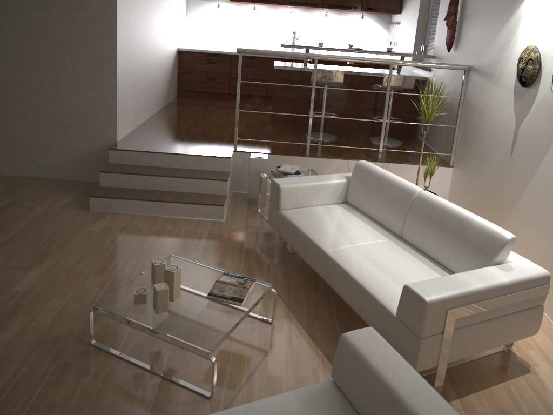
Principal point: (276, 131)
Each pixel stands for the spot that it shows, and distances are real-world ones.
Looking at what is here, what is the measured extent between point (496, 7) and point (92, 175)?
4.27m

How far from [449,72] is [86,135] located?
3955 mm

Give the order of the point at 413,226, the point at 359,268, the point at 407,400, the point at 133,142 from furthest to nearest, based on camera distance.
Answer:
the point at 133,142 > the point at 413,226 > the point at 359,268 > the point at 407,400

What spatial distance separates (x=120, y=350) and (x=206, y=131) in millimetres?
3284

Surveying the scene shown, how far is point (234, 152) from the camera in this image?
4.91 m

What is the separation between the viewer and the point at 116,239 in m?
3.77

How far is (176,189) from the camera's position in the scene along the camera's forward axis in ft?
14.7

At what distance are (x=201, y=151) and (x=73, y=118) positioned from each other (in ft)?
4.47

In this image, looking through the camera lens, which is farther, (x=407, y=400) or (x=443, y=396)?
(x=443, y=396)

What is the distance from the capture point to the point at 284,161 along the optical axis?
4.93 metres

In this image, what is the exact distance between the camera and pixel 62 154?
4912 mm

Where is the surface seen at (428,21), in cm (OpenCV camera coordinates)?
(210, -151, 652)

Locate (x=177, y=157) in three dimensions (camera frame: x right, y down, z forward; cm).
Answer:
(-98, 25, 466)

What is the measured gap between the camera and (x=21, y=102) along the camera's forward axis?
15.7 ft

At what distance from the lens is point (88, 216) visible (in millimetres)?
4149

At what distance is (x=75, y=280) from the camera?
316 centimetres

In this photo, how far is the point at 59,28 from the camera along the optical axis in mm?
4623

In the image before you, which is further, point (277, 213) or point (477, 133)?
point (477, 133)

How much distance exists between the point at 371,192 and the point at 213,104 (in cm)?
428

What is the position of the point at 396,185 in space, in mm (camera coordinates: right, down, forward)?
(863, 382, 3396)

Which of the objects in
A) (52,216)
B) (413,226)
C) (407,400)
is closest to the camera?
(407,400)

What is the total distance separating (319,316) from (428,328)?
0.89m

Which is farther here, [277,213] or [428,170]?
[428,170]
